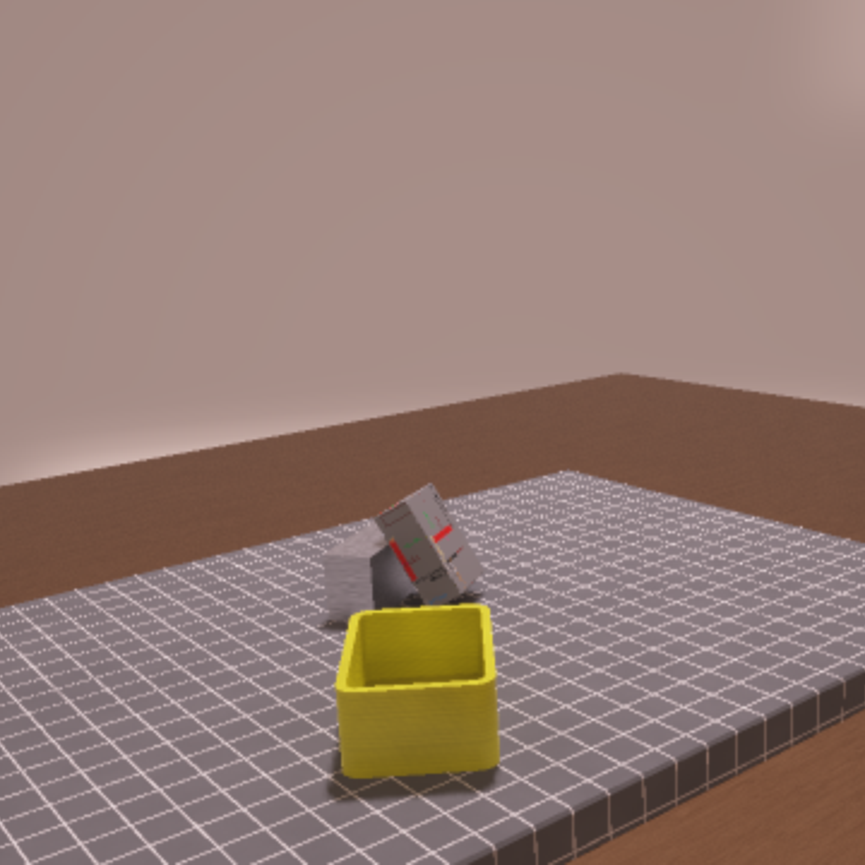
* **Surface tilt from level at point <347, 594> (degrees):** 90°
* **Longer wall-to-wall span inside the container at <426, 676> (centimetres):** 11.1 centimetres
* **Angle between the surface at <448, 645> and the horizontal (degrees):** 90°
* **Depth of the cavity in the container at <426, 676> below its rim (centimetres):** 4.5 centimetres
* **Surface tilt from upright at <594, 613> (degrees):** 90°
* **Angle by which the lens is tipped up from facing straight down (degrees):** 78°
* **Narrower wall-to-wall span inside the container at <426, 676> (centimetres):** 7.7 centimetres
